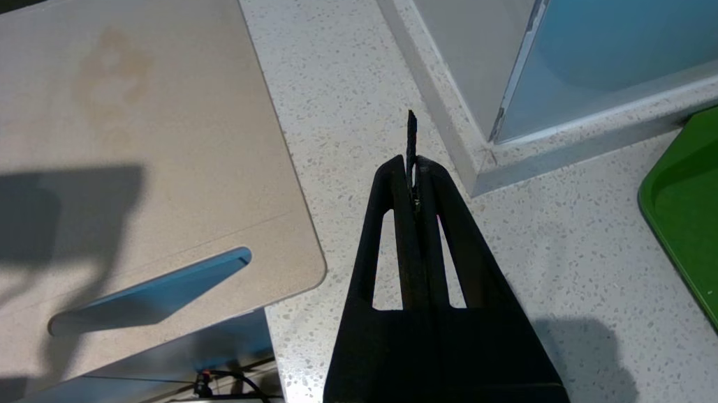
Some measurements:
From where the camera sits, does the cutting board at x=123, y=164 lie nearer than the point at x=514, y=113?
no
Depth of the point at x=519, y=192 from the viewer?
34.6cm
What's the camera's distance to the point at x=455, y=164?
35.1cm
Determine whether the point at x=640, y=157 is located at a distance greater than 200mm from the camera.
yes
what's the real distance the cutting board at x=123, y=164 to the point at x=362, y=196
20.0cm
